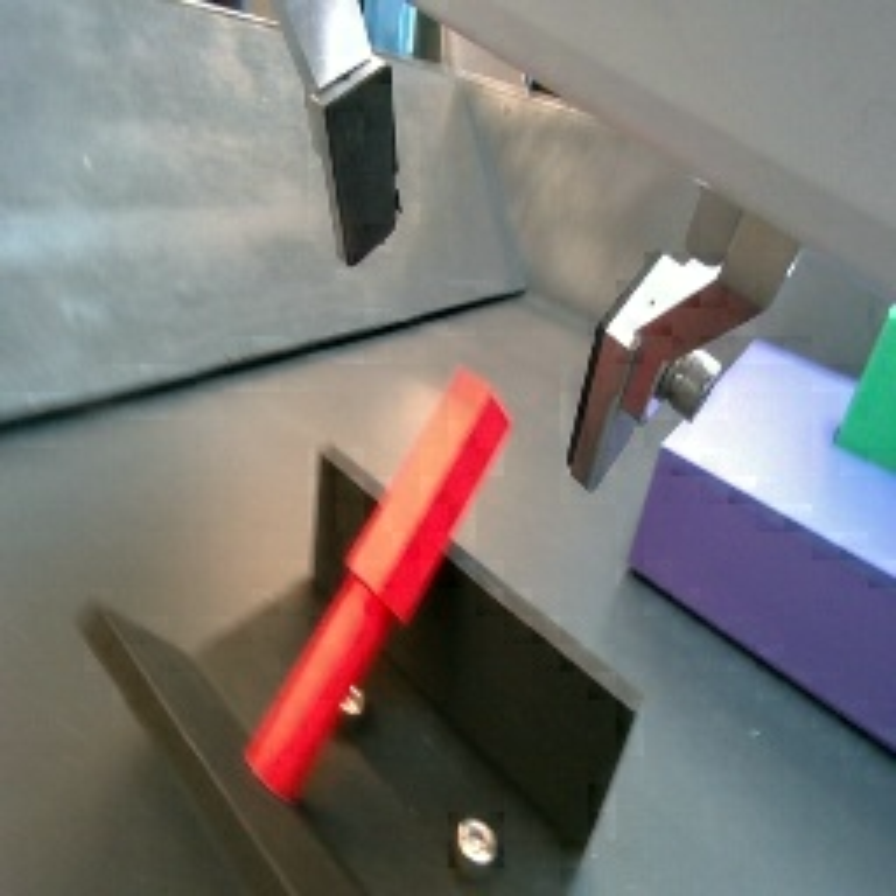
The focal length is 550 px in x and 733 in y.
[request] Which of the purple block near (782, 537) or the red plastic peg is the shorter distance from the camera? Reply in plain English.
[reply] The red plastic peg is nearer the lens.
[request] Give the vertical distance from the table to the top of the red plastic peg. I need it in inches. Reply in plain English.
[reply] It reaches 3.3 inches.
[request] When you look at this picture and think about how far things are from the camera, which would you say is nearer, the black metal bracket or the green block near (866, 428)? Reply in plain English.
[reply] Closer: the black metal bracket
